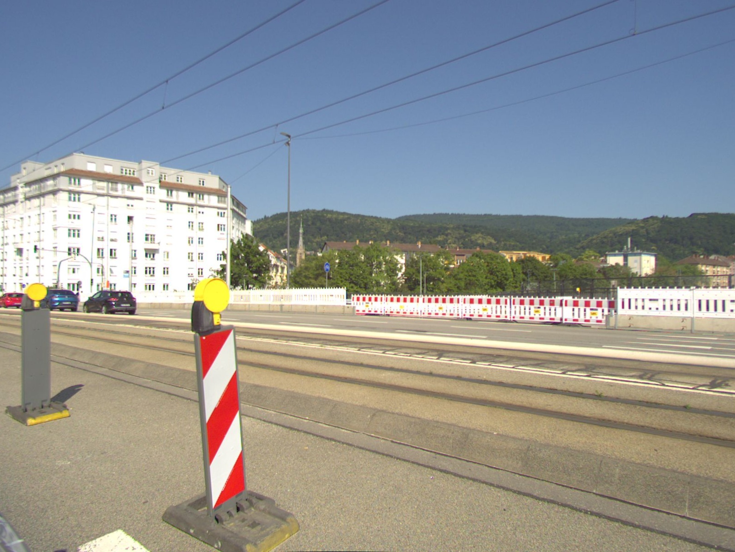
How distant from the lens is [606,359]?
26.2 feet

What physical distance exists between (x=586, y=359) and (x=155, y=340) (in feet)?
30.5

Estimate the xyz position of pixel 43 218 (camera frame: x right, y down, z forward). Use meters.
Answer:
(-53.53, -9.25, 72.66)

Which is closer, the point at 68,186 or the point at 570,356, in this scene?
the point at 570,356

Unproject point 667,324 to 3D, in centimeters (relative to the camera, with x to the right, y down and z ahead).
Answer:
(998, 157, 1597)

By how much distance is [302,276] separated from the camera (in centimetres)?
7789

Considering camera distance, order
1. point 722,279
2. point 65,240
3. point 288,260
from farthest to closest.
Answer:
point 65,240, point 288,260, point 722,279

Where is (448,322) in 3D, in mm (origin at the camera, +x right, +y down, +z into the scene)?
(3498, 1984, 20370)

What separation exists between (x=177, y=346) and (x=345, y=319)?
537 inches

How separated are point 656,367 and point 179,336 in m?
10.1

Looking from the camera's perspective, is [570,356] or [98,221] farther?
[98,221]

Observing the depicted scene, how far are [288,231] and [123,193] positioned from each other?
56.6 metres

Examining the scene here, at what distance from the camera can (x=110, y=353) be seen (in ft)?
27.7

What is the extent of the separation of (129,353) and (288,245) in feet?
80.7

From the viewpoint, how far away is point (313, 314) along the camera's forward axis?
26.4 meters

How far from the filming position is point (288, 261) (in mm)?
32746

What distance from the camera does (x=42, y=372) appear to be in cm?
747

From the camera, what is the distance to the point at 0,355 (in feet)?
31.0

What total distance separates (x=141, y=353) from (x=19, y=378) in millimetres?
1915

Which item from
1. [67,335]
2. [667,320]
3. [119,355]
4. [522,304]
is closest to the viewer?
[119,355]

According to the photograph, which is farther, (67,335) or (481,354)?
(67,335)

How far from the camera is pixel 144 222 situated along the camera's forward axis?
77.7 m

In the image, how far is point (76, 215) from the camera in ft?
233
